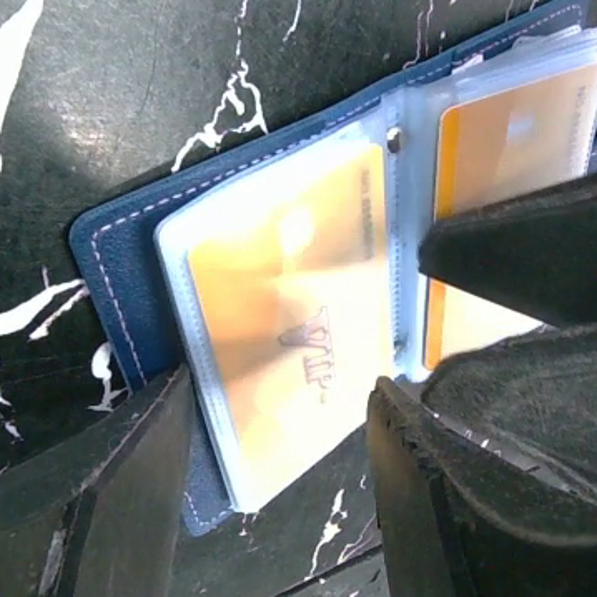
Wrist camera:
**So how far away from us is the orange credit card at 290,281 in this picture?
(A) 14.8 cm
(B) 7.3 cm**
A

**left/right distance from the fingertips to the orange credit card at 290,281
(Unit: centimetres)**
0.3 cm right

